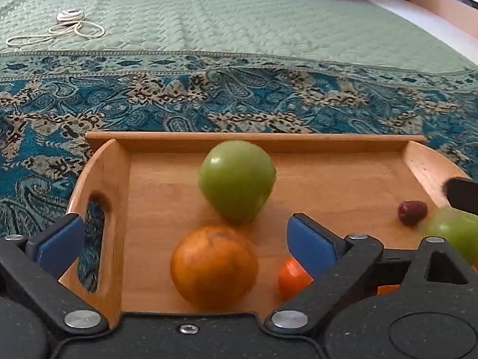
<question>If this photo were placed immediately to the right of another photo, would the wooden tray at column 332, row 183 be closer to the join than to this photo's outer edge?</question>
<answer>No</answer>
<question>Wedging a spacer between the large orange at column 214, row 266 and the small orange at column 292, row 275, should it be placed just left or right of the large orange at column 214, row 266 in the image?</question>
<answer>Right</answer>
<question>If you reflected this image in a mirror held along its side edge, would the reflection show the large orange at column 214, row 266 to the left or right of the small orange at column 292, row 275?</question>
<answer>Right</answer>
<question>Ranked by vertical place in the image, with rank 1 nearest the top edge, which of the large orange at column 214, row 266 or the green apple has the higher-numbered rank?</question>
<answer>The large orange</answer>
